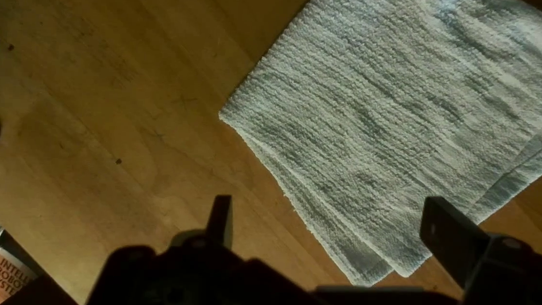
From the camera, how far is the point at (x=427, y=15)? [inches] Close to 9.9 in.
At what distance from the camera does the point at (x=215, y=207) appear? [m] Around 0.142 m.
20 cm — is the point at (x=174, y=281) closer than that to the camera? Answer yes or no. yes
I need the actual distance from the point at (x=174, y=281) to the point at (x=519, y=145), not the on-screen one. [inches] Estimated: 10.2 in.
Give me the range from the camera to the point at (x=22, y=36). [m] 0.314 m from the camera.
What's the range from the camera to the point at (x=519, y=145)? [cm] The point at (x=519, y=145) sits about 25.8 cm away.
